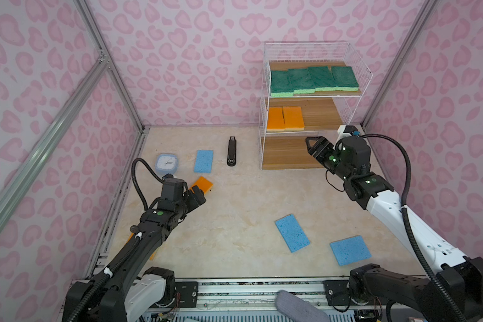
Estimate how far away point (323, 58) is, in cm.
96.5
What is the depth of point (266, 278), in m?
0.791
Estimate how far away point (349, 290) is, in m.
0.732
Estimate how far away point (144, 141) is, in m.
1.196
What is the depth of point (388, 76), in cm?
103.2
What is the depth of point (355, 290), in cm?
66.6
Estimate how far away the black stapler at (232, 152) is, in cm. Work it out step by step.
Edge pixels: (232, 136), (232, 167)
Physical size ≈ 15.1 cm
Apparent size = 167 - 136 = 31 px
Focal length ≈ 240 px
Distance from the camera = focal length · physical size / apparent size = 240 · 15.1 / 31 = 116.9 cm
